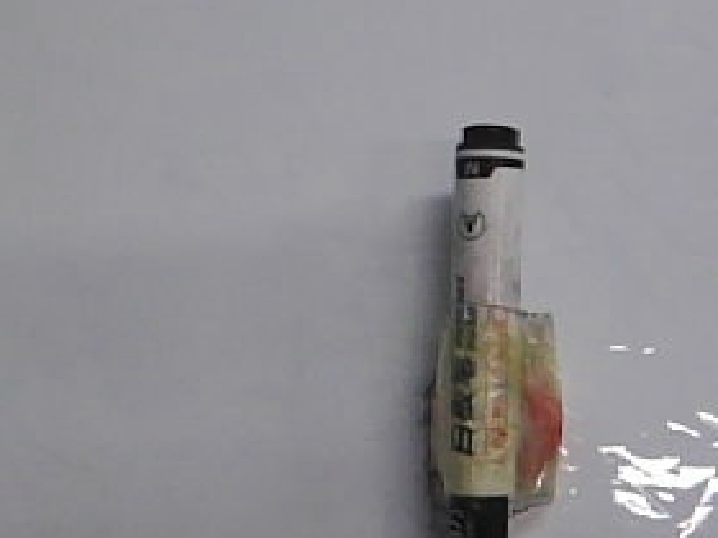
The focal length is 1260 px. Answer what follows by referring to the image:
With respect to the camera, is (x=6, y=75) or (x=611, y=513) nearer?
(x=611, y=513)

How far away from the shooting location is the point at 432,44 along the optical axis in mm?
300

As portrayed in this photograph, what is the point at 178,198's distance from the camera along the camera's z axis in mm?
301

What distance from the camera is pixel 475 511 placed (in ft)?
0.870

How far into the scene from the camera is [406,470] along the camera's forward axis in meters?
0.292

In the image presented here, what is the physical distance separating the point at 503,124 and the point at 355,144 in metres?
0.035

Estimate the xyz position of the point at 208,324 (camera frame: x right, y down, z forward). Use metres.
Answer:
(-0.034, 0.013, 0.298)

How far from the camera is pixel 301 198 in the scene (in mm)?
299

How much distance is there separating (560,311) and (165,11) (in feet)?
0.380

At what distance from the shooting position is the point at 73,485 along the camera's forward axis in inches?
11.68

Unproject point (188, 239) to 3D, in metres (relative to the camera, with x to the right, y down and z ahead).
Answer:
(-0.039, -0.007, 0.300)

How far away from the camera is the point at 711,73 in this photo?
0.294 meters

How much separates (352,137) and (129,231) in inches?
2.19

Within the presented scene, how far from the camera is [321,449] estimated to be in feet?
0.963

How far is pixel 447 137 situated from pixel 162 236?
2.74 inches

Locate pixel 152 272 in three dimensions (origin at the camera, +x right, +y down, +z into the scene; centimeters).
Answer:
(-4.7, 0.1, 30.0)

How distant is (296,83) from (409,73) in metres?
0.026

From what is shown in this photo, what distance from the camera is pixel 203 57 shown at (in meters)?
0.304

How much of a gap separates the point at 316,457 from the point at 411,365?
0.099 ft
